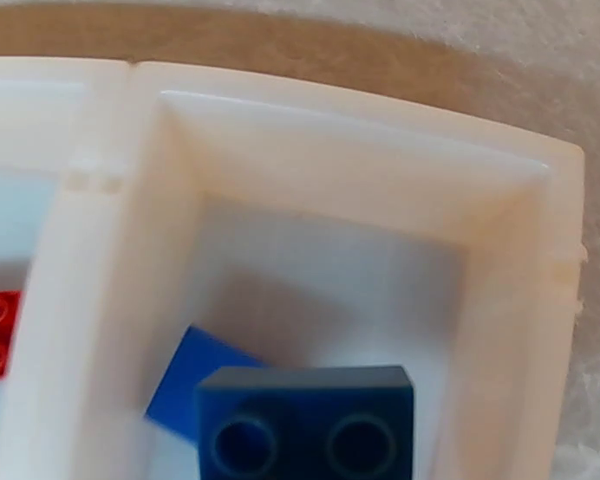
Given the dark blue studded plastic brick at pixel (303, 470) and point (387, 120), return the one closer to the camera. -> dark blue studded plastic brick at pixel (303, 470)
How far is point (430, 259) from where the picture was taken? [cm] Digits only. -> 20.5
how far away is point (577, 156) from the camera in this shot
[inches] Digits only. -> 5.4
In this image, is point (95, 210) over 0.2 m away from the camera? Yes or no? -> no
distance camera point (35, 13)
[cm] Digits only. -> 24.7
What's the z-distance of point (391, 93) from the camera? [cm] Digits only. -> 23.0
